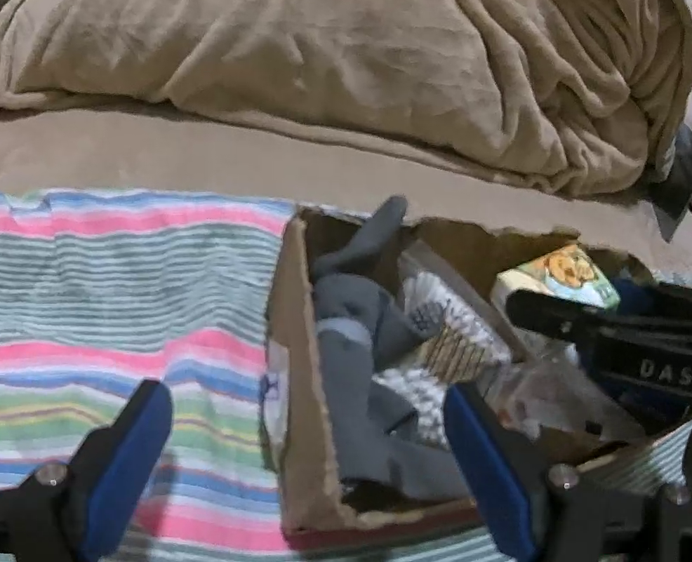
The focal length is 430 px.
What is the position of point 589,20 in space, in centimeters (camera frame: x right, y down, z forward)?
(29.4, -29.9, 37.6)

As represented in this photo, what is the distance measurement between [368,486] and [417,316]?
3.05 inches

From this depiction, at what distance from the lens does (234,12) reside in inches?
11.91

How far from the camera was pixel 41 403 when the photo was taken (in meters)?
0.15

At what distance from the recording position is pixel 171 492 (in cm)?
13.1

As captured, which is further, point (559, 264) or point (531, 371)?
point (559, 264)

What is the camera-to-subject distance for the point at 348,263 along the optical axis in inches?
6.86

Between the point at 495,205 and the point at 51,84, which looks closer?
the point at 51,84

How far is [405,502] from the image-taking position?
0.14m

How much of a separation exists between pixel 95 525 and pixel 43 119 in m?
0.39

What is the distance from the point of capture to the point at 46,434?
0.14 metres

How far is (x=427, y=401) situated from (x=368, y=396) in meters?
0.03

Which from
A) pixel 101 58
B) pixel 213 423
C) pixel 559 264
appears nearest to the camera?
pixel 213 423

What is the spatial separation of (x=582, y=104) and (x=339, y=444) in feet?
1.64

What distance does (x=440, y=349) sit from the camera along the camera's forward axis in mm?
180

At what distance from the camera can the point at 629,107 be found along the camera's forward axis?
495 mm

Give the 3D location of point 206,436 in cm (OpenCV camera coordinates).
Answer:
(-5.4, 6.2, 15.6)

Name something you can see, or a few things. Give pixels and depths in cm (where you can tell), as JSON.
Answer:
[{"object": "dark tablet", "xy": [683, 182]}, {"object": "rumpled beige blanket", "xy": [307, 28], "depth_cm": 32.7}, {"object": "torn cardboard box", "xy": [300, 386], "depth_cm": 14.0}, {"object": "striped towel", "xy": [27, 330], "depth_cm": 17.7}]
